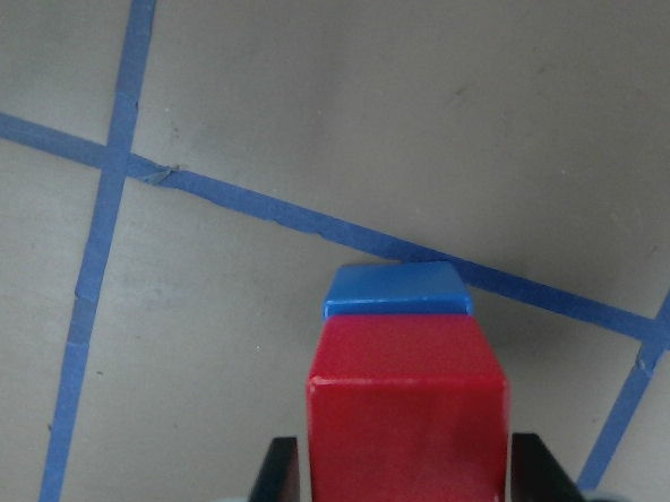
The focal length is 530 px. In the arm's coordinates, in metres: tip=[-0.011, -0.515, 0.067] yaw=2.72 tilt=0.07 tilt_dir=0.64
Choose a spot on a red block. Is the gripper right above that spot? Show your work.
Red block: pixel (409, 389)
Where the gripper would land: (403, 460)
Gap right in the image ≈ 0.001 m
Gap up in the image ≈ 0.034 m
Image right, in the arm's axes = (cos(yaw), sin(yaw)) = (cos(2.72), sin(2.72)) = (-0.912, 0.409)
Image up, in the arm's axes = (-sin(yaw), cos(yaw)) = (-0.409, -0.912)
Move = gap right · image right + gap up · image up = 0.001 · (-0.912, 0.409) + 0.034 · (-0.409, -0.912) = (-0.015, -0.031) m
New position = tip + move = (-0.011, -0.515) + (-0.015, -0.031) = (-0.026, -0.546) m
Distance to move = √((-0.015)² + (-0.031)²) = 0.034 m
Lined up (within 0.02 m)? 0.034 ≥ 0.02, so no
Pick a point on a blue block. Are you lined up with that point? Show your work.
Blue block: pixel (428, 287)
Where the gripper would land: (403, 460)
Gap right in the image ≈ 0.011 m
Gap up in the image ≈ 0.047 m
Image right, in the arm's axes = (cos(yaw), sin(yaw)) = (cos(2.72), sin(2.72)) = (-0.912, 0.409)
Image up, in the arm's axes = (-sin(yaw), cos(yaw)) = (-0.409, -0.912)
Move = gap right · image right + gap up · image up = 0.011 · (-0.912, 0.409) + 0.047 · (-0.409, -0.912) = (-0.029, -0.038) m
New position = tip + move = (-0.011, -0.515) + (-0.029, -0.038) = (-0.040, -0.553) m
Distance to move = √((-0.029)² + (-0.038)²) = 0.048 m
Lined up (within 0.02 m)? 0.048 ≥ 0.02, so no
